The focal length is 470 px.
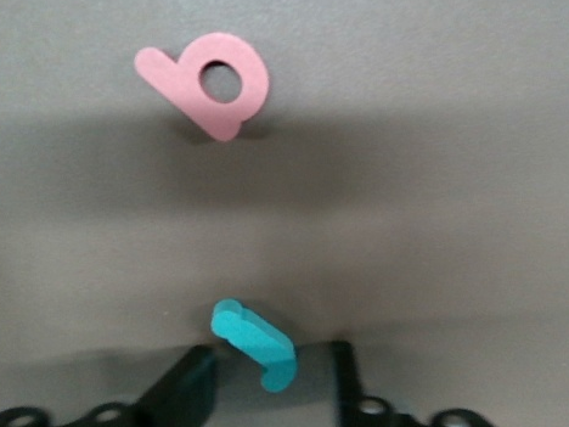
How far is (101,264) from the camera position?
0.143 meters

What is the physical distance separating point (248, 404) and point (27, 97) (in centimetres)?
11.6

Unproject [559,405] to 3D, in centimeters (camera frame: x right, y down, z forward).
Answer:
(9.8, 6.8, 16.7)

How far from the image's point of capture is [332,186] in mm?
141

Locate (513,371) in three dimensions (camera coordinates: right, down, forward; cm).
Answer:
(7.9, 5.4, 16.2)

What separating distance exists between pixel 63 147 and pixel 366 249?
94 mm

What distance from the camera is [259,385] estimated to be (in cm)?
15.8

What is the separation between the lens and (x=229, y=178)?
138mm

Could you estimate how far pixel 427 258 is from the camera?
14.9 cm

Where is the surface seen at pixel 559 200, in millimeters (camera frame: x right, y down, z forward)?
(87, -4, 146)

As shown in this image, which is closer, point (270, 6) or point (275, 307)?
point (270, 6)

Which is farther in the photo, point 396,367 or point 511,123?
point 396,367

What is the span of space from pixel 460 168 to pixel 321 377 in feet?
0.266

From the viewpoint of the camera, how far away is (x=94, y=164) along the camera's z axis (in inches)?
5.31

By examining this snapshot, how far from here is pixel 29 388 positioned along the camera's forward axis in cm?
15.3

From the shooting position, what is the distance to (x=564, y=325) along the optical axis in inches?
6.23

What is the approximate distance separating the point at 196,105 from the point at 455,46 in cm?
7.5

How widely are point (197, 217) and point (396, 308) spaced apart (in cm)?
7.0

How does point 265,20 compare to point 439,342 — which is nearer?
point 265,20

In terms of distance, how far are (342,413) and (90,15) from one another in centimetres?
12.4

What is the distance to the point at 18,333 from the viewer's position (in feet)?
0.486
